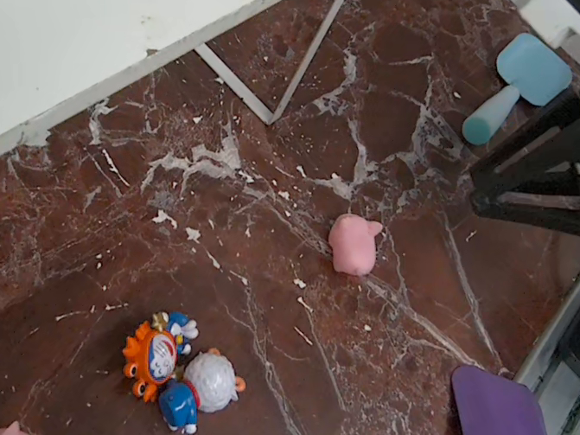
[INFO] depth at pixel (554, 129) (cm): 38.9
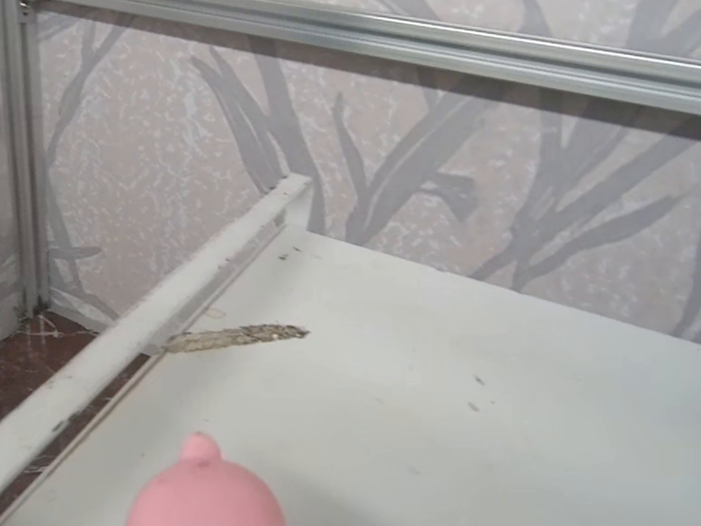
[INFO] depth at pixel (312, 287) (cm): 24.3
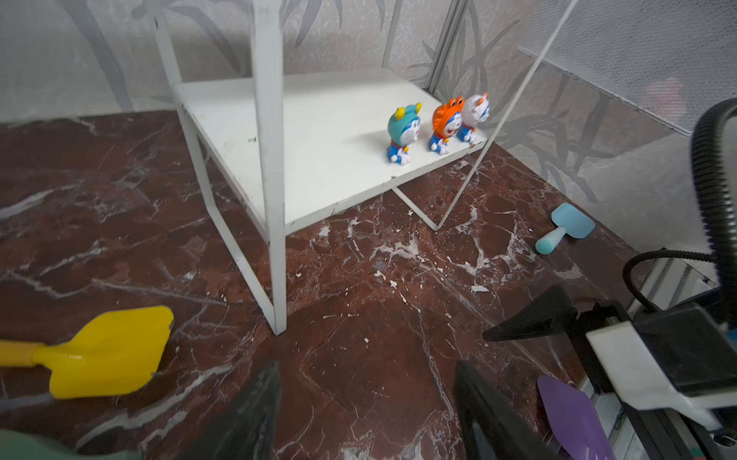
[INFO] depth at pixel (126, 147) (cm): 40.6
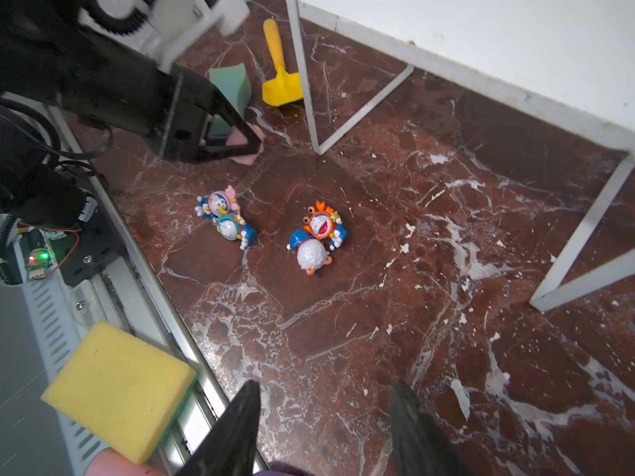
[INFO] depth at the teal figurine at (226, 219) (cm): 30.1
